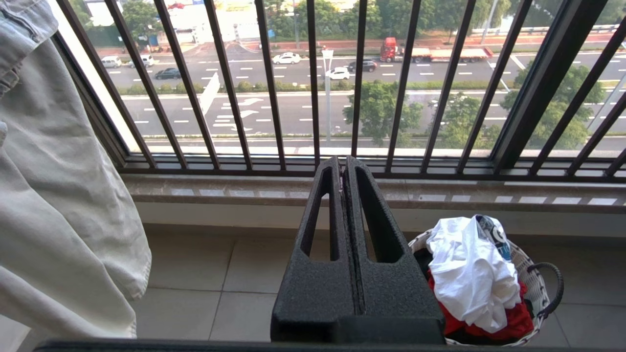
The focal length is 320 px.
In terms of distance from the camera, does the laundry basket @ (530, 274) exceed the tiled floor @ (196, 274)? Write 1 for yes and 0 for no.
0
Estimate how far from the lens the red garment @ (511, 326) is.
approx. 755 mm
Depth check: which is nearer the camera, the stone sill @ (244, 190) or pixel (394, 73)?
pixel (394, 73)
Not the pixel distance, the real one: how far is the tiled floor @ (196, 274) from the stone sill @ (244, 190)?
approx. 391 mm
